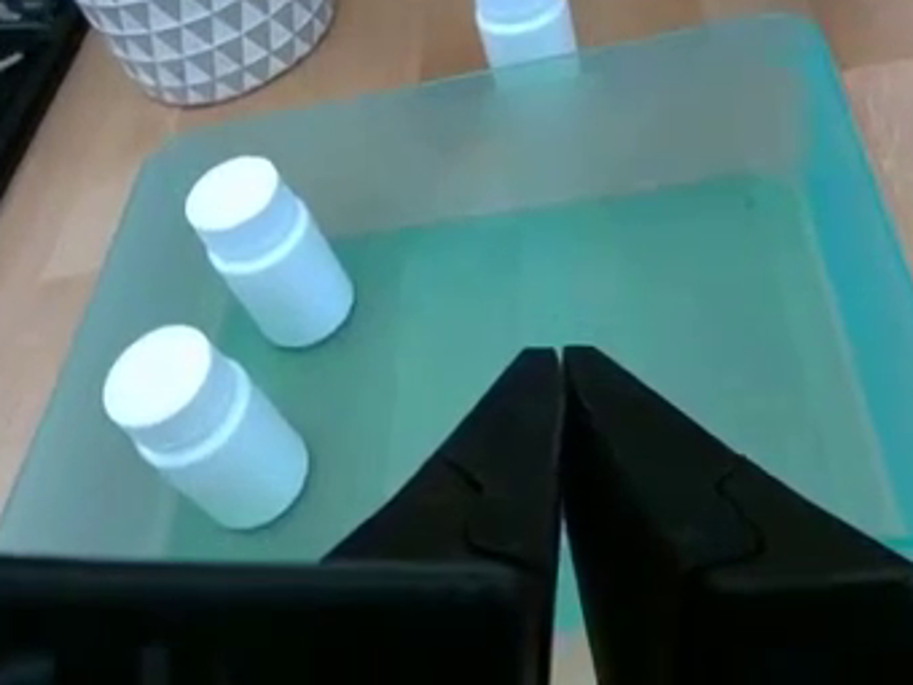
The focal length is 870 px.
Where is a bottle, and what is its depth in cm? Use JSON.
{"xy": [248, 216], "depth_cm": 29.6}
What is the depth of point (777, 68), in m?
0.30
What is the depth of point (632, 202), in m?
0.34
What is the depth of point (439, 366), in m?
0.32
